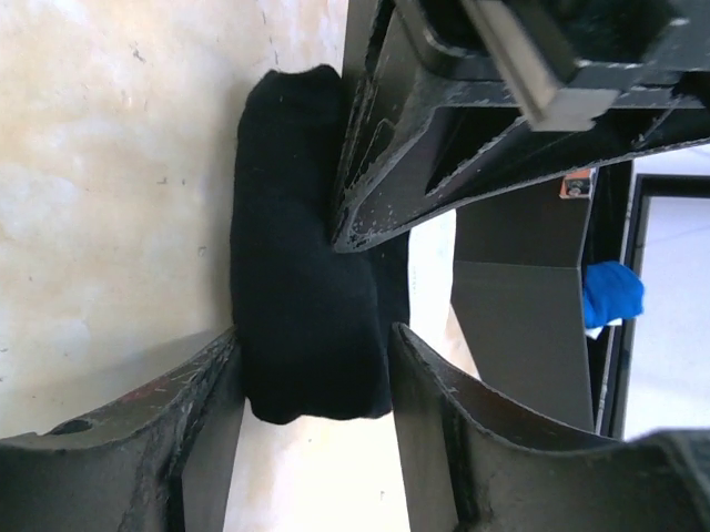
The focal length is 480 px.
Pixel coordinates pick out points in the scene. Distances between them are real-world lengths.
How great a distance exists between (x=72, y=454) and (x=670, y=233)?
0.618 metres

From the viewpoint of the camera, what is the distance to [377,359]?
0.150 m

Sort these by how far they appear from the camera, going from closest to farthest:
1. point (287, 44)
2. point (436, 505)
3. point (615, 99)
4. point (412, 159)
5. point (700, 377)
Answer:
point (615, 99), point (436, 505), point (412, 159), point (287, 44), point (700, 377)

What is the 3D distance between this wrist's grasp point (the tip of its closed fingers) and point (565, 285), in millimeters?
159

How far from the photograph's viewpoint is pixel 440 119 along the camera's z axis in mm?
104

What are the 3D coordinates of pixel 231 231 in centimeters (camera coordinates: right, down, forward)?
(-3.6, -1.0, 13.9)

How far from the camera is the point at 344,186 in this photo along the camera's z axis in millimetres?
126

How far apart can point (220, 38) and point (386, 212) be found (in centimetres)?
7.0

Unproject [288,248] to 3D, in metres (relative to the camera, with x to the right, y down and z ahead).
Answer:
(-0.019, -0.005, 0.137)

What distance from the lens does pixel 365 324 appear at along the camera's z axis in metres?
0.148

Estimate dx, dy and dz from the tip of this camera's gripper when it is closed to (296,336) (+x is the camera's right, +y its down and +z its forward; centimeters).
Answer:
(-0.5, -0.1, -0.9)

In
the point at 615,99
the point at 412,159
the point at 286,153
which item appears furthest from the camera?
the point at 286,153

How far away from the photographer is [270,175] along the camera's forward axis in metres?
0.135

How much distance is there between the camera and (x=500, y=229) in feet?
0.906

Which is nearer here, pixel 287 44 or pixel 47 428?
pixel 47 428

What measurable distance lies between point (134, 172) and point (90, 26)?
0.033m

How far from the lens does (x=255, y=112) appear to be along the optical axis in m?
0.137

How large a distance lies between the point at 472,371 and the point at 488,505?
1.009 feet

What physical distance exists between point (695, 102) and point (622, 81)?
4.8 centimetres

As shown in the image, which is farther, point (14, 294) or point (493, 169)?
point (493, 169)

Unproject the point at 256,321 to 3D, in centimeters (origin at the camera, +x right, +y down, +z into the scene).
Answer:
(-2.8, 1.6, 13.7)

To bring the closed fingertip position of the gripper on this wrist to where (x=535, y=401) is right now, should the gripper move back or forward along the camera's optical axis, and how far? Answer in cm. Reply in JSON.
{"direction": "forward", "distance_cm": 22.0}

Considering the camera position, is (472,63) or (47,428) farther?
(47,428)

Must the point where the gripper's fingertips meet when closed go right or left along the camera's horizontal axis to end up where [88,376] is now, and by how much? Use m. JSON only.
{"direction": "left", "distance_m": 0.051}

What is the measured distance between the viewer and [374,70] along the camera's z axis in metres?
0.104

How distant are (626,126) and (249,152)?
95mm

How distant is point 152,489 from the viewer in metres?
0.066
